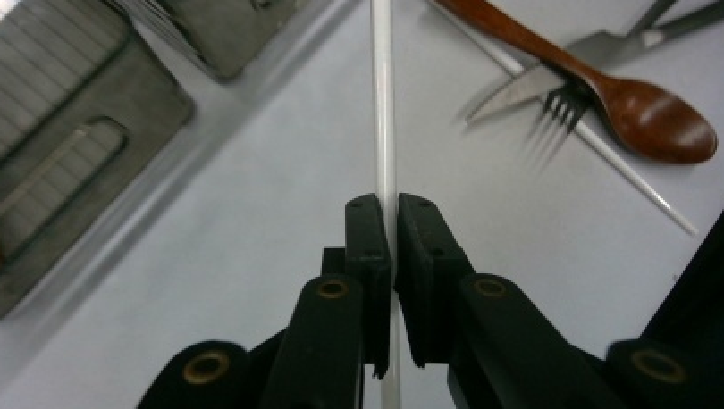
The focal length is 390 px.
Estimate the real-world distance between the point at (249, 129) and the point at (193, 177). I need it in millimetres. 40
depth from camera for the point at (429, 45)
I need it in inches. 8.9
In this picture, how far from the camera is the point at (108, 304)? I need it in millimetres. 195
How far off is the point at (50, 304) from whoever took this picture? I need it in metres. 0.193
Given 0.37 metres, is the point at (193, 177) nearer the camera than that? yes
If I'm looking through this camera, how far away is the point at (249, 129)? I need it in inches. 8.4
